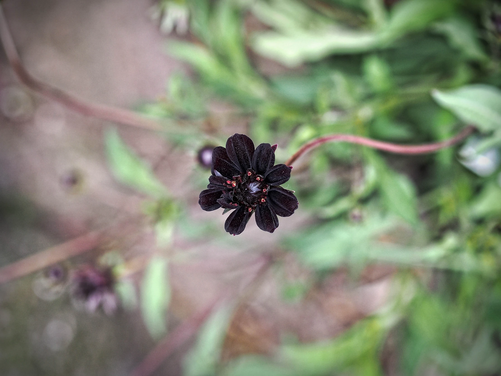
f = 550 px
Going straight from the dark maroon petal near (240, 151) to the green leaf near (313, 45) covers 0.155 meters.
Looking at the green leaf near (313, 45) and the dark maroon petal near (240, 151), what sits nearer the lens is the dark maroon petal.
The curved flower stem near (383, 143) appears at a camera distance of 0.212 meters.
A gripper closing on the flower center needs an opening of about 0.015 meters.
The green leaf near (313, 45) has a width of 0.018 meters.
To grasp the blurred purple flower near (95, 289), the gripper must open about 0.030 meters.
